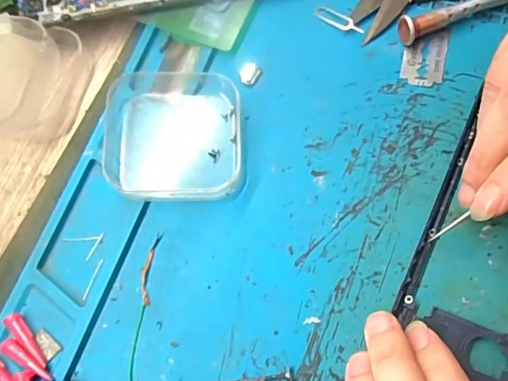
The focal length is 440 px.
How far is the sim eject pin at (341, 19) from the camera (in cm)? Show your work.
Edges: (316, 10), (361, 32)
Actual size ~ 2.8 cm
Apparent size = sqrt((361 - 316)**2 + (32 - 10)**2) = 50 px
Distance from the camera = focal length * actual size / apparent size = 440 * 2.8 / 50 = 24.6 cm
